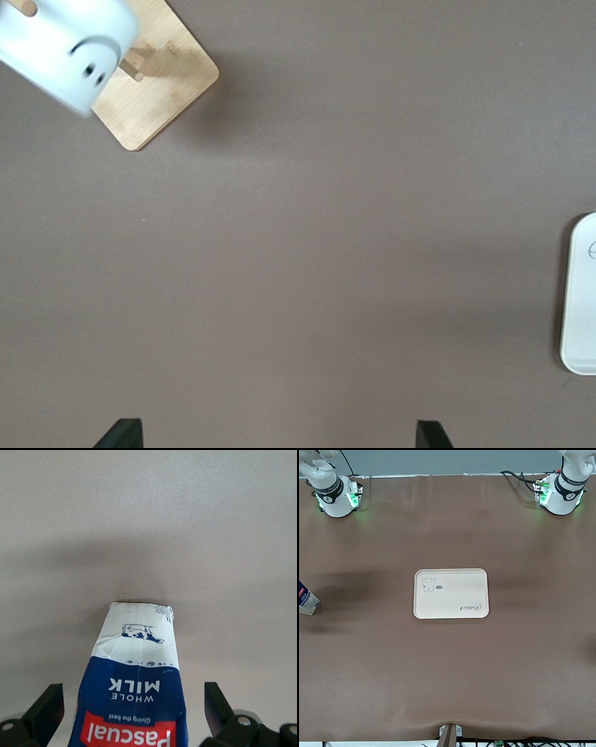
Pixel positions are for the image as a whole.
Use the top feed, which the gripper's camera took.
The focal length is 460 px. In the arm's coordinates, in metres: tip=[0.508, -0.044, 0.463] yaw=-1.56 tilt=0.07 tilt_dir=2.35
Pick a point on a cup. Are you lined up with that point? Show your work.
Cup: at (50, 44)
Going straight down, the gripper lands at: (320, 267)
Gap right in the picture ≈ -0.173 m
Gap up in the picture ≈ 0.197 m
Picture right, in the arm's axes = (cos(yaw), sin(yaw)) = (cos(-1.56), sin(-1.56)) = (0.011, -1.000)
Picture up, in the arm's axes = (-sin(yaw), cos(yaw)) = (1.000, 0.011)
Move = gap right × picture right + gap up × picture up = -0.173 × (0.011, -1.000) + 0.197 × (1.000, 0.011) = (0.195, 0.175) m
Goal = tip + move = (0.508, -0.044) + (0.195, 0.175) = (0.703, 0.131) m
Length of the move = √(0.195² + 0.175²) = 0.262 m
Lined up (within 0.02 m)? 0.262 ≥ 0.02, so no
